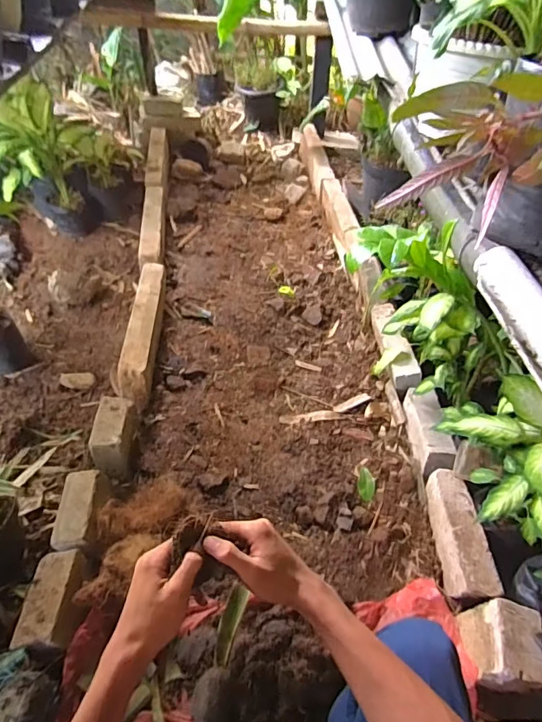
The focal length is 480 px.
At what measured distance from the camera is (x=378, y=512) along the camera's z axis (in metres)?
1.147

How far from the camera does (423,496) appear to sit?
1.139 metres

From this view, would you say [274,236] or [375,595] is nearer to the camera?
[375,595]

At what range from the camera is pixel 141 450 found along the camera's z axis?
4.179 feet

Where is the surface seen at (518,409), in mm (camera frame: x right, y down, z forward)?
(461, 92, 861)

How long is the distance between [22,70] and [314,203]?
1290 millimetres

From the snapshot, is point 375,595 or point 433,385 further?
point 433,385

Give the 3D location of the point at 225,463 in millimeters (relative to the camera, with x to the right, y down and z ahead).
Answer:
(-120, 277, 1269)

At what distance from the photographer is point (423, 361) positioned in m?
1.312

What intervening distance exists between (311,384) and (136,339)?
21.23 inches

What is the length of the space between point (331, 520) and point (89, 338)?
1.024 meters

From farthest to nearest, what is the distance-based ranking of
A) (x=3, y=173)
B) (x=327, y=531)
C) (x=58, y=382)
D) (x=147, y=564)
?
(x=3, y=173) > (x=58, y=382) > (x=327, y=531) > (x=147, y=564)

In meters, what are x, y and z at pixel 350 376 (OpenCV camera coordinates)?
(0.256, 0.052, 1.512)

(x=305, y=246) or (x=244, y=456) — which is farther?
(x=305, y=246)

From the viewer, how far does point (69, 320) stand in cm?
171.2

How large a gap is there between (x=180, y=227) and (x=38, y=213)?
60.8cm

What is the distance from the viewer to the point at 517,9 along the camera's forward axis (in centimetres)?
66.5

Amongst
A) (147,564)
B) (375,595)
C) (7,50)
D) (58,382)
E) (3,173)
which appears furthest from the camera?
(3,173)

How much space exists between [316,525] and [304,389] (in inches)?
18.72

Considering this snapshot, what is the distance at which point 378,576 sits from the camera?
1036 millimetres

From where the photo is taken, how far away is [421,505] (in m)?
1.128

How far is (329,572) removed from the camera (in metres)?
1.047

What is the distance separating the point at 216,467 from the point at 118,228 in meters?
1.373
